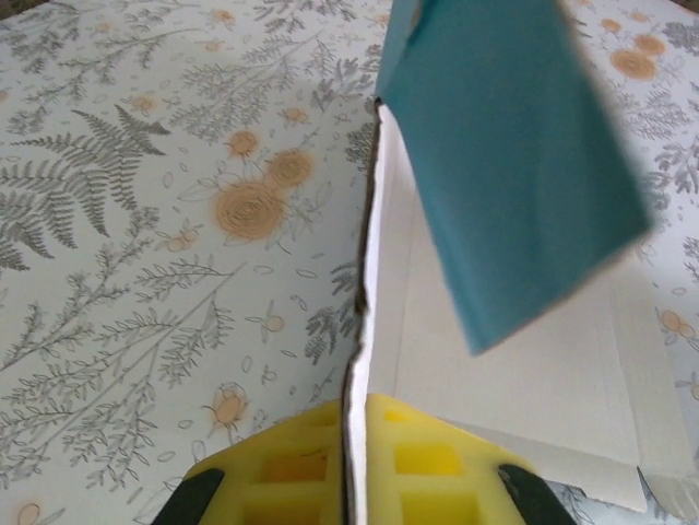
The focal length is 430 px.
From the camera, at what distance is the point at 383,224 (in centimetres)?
25.1

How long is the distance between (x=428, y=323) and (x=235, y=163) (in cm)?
16.4

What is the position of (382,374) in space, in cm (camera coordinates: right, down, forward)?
(1.5, 5.6, 21.2)

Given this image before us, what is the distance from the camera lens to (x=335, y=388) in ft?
0.72

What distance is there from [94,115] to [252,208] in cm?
13.8

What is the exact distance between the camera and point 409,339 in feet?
0.73

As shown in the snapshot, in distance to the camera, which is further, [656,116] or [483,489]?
[656,116]

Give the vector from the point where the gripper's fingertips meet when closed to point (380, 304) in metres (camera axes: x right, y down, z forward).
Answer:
(0.013, -0.012, 0.136)

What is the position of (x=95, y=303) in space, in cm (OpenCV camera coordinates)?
(-14.0, 2.2, 22.9)

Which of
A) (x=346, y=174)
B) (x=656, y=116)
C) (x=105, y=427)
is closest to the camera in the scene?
(x=105, y=427)

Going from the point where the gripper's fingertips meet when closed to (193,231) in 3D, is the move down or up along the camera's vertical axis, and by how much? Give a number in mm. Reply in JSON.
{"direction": "up", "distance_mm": 54}

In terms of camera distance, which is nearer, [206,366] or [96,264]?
[206,366]

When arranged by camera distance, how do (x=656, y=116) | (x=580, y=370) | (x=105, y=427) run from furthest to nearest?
(x=656, y=116) → (x=580, y=370) → (x=105, y=427)

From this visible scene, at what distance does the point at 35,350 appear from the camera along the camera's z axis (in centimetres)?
21.4

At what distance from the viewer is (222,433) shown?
203mm

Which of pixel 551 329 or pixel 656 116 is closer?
pixel 551 329

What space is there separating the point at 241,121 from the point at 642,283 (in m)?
0.29

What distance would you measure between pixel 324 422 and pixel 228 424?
0.478ft

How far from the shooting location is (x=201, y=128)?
296 millimetres

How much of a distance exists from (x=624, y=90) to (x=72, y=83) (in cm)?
44.0

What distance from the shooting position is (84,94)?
30.1 cm

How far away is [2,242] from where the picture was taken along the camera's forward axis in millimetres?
241

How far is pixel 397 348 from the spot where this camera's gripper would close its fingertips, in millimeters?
128

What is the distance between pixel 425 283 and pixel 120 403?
0.17 m

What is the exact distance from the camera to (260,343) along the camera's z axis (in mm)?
226

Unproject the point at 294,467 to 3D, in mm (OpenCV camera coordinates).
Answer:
(-10, 35, 73)

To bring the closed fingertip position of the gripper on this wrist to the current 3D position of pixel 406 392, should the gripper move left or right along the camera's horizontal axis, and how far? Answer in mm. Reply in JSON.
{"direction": "right", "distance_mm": 25}
